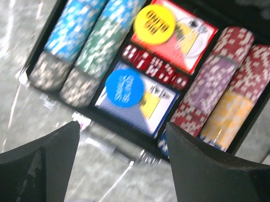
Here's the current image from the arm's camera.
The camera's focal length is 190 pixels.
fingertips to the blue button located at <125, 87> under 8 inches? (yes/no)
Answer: Yes
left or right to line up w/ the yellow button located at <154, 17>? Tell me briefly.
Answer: In this image, the yellow button located at <154, 17> sits on the gripper's right.
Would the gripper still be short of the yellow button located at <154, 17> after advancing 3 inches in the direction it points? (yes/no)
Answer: Yes
